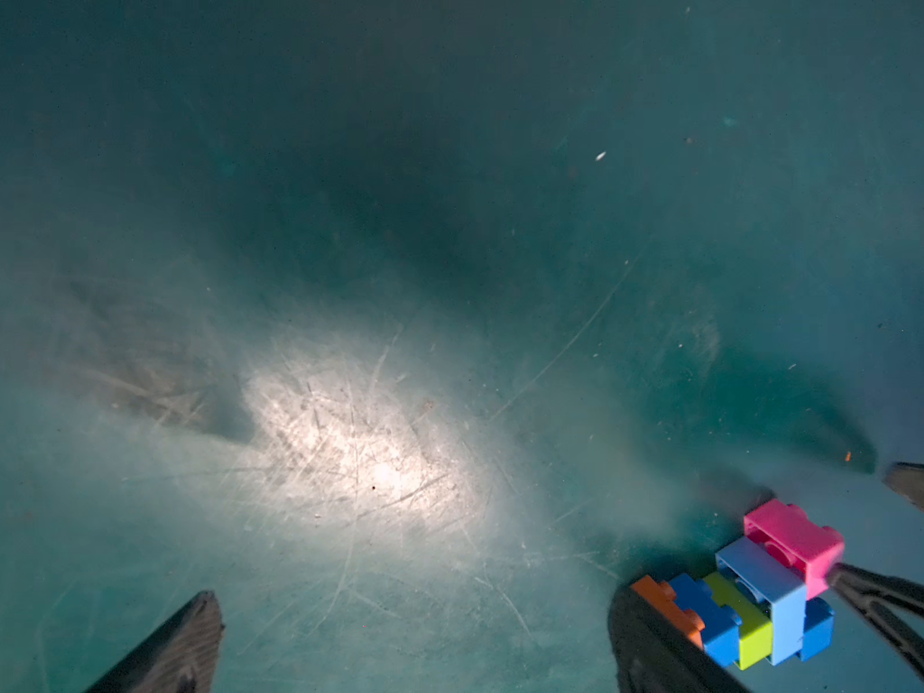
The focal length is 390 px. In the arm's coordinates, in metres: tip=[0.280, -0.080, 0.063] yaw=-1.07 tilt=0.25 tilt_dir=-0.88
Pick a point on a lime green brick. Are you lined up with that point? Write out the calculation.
Lime green brick: pixel (727, 595)
Spot straight below the gripper: (381, 459)
Offset right in the image: about 0.176 m
Offset up in the image: about -0.100 m
Image right, in the arm's axes = (cos(yaw), sin(yaw)) = (cos(-1.07), sin(-1.07)) = (0.480, -0.877)
Image up, in the arm's axes = (-sin(yaw), cos(yaw)) = (0.877, 0.480)
Move = offset right * image right + offset up * image up = 0.176 * (0.480, -0.877) + (-0.100) * (0.877, 0.480) = (-0.003, -0.202) m
Goal = tip + move = (0.280, -0.080) + (-0.003, -0.202) = (0.277, -0.282) m
Distance to move = sqrt((-0.003)^2 + (-0.202)^2) = 0.202 m
Lined up (within 0.02 m)? 0.202 >= 0.02, so no
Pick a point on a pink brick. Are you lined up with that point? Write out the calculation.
Pink brick: pixel (808, 547)
Spot straight below the gripper: (381, 459)
Offset right in the image: about 0.203 m
Offset up in the image: about -0.067 m
Image right, in the arm's axes = (cos(yaw), sin(yaw)) = (cos(-1.07), sin(-1.07)) = (0.480, -0.877)
Image up, in the arm's axes = (-sin(yaw), cos(yaw)) = (0.877, 0.480)
Move = offset right * image right + offset up * image up = 0.203 * (0.480, -0.877) + (-0.067) * (0.877, 0.480) = (0.039, -0.210) m
Goal = tip + move = (0.280, -0.080) + (0.039, -0.210) = (0.319, -0.290) m
Distance to move = sqrt(0.039^2 + (-0.210)^2) = 0.214 m
Lined up (within 0.02 m)? 0.214 >= 0.02, so no
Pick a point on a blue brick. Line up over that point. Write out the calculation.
Blue brick: pixel (765, 581)
Spot straight below the gripper: (381, 459)
Offset right in the image: about 0.185 m
Offset up in the image: about -0.084 m
Image right, in the arm's axes = (cos(yaw), sin(yaw)) = (cos(-1.07), sin(-1.07)) = (0.480, -0.877)
Image up, in the arm's axes = (-sin(yaw), cos(yaw)) = (0.877, 0.480)
Move = offset right * image right + offset up * image up = 0.185 * (0.480, -0.877) + (-0.084) * (0.877, 0.480) = (0.015, -0.203) m
Goal = tip + move = (0.280, -0.080) + (0.015, -0.203) = (0.295, -0.283) m
Distance to move = sqrt(0.015^2 + (-0.203)^2) = 0.204 m
Already lined up (within 0.02 m)? 0.204 >= 0.02, so no
